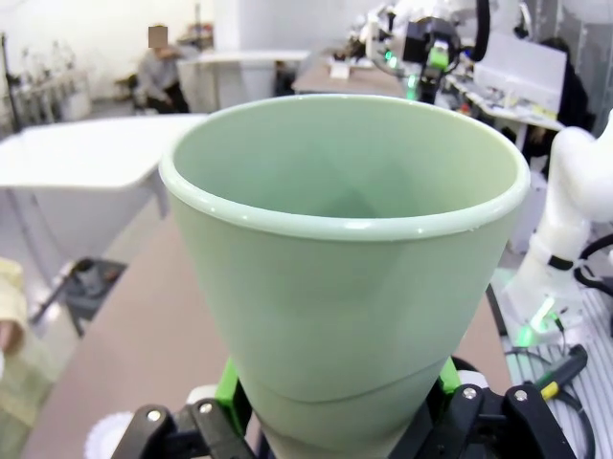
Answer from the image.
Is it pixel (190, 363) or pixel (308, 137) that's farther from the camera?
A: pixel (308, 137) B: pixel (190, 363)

B

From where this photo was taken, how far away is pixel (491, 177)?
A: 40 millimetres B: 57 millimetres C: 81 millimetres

C

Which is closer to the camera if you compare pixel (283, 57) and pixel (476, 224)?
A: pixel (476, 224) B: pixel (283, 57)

A

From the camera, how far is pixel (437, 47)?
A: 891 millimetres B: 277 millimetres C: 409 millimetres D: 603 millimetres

C

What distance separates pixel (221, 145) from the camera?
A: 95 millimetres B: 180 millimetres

A

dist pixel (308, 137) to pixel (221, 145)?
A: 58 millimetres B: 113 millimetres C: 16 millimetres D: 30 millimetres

D

